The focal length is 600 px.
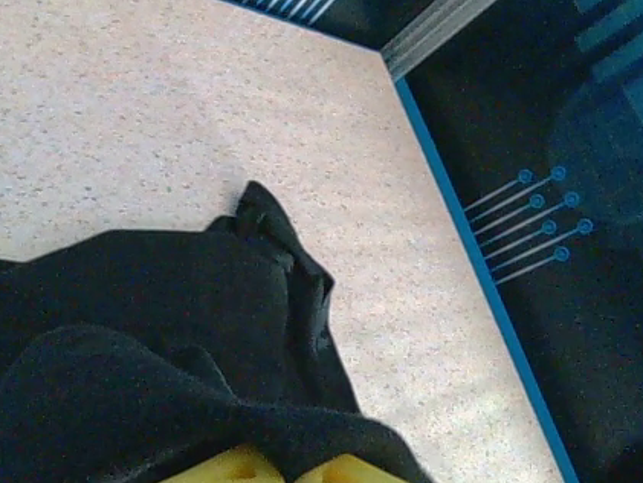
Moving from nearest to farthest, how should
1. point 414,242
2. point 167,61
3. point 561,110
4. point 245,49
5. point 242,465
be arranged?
point 242,465, point 167,61, point 245,49, point 414,242, point 561,110

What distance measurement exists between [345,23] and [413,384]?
0.49 m

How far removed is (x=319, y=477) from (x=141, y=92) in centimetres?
49.5

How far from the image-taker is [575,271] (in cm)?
74.3

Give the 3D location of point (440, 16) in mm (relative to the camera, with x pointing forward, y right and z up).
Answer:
(836, 162, 309)

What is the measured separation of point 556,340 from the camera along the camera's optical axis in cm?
75.7

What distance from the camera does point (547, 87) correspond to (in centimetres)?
76.7

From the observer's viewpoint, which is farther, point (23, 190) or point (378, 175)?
point (378, 175)

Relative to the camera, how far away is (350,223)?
639mm

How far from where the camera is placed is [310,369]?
0.49 m

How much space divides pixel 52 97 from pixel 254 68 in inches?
9.89

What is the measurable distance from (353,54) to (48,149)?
0.50 metres

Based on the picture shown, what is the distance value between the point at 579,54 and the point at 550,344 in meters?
0.36

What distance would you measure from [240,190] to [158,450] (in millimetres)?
466

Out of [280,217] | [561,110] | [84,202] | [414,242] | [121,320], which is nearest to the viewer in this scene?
[121,320]

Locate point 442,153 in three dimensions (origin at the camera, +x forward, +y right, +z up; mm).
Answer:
(869, 171, 125)

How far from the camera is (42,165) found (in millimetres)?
418

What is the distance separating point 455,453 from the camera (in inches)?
23.13

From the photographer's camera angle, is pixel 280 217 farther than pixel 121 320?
Yes

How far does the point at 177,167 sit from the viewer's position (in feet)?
1.66

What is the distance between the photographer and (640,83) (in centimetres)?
69.6

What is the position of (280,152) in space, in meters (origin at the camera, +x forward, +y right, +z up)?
(0.613, -0.043, 0.091)

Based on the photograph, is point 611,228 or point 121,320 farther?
point 611,228
